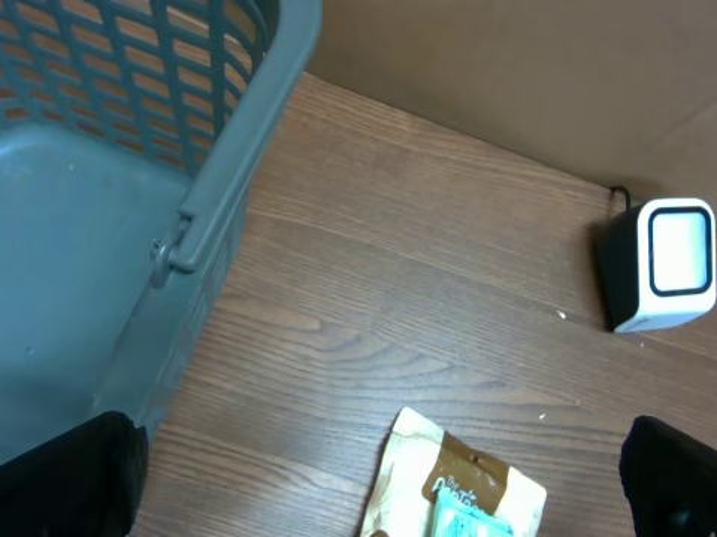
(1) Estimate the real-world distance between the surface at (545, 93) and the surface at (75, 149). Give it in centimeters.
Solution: ~44 cm
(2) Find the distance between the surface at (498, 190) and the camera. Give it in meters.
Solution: ~0.53 m
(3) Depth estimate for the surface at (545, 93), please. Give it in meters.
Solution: ~0.47 m
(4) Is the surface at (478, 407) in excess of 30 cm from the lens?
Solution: yes
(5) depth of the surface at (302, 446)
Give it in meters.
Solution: ~0.42 m
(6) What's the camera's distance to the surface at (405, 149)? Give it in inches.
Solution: ~21 in
